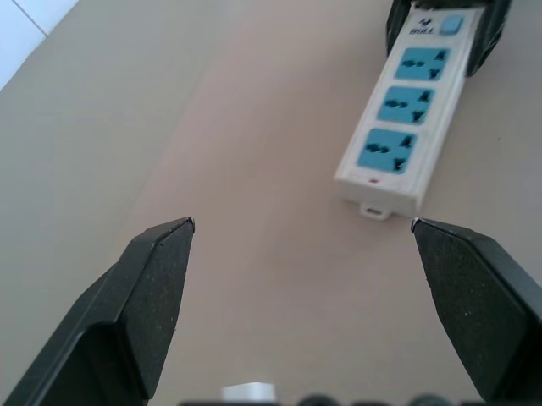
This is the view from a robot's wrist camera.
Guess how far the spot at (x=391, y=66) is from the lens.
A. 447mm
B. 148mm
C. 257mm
C
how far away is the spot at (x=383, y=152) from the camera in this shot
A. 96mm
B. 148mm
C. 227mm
C
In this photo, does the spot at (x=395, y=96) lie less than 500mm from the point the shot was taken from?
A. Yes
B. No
A
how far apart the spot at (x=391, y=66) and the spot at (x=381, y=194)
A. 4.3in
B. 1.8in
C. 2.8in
A
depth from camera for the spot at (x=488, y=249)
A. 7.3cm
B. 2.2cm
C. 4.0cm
A
